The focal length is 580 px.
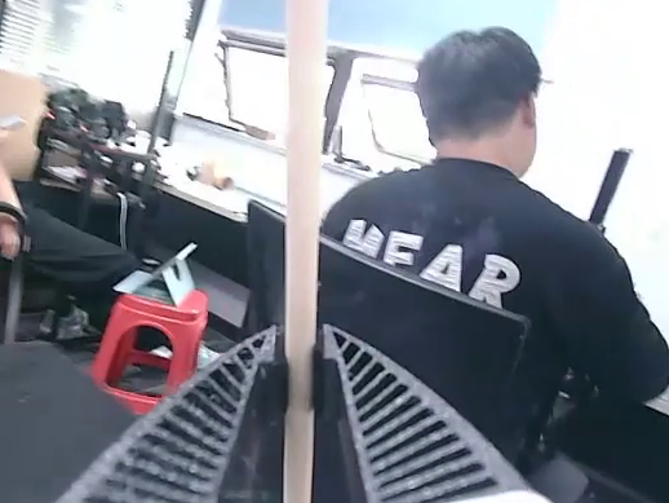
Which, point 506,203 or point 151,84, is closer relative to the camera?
point 506,203

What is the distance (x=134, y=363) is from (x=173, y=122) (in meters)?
1.076

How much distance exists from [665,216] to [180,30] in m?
1.982

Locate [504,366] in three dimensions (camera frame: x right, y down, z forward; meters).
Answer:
(0.190, 0.129, 0.660)

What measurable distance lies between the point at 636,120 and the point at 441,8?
0.727 meters

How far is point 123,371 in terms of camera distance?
1583 millimetres

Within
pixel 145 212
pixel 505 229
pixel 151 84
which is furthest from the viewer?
pixel 151 84

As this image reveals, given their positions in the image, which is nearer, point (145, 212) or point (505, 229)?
point (505, 229)

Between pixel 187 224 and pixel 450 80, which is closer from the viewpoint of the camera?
pixel 450 80

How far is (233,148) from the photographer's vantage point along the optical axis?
214.9cm

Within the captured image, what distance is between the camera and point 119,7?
2.365m

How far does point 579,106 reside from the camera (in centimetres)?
172.3

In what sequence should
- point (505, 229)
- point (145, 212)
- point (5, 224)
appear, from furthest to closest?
point (145, 212) > point (5, 224) > point (505, 229)

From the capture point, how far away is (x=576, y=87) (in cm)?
172.8

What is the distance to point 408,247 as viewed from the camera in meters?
0.778

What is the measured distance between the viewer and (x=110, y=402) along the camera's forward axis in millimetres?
578

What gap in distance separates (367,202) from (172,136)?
5.455ft

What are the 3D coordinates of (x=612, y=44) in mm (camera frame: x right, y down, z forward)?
(798, -593, 1678)

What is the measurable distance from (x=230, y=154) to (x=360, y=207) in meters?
1.401

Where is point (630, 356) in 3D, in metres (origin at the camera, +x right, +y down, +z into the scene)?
(0.368, 0.130, 0.733)

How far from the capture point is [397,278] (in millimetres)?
691

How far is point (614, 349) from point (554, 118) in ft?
3.932

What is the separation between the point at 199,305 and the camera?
1.518 metres
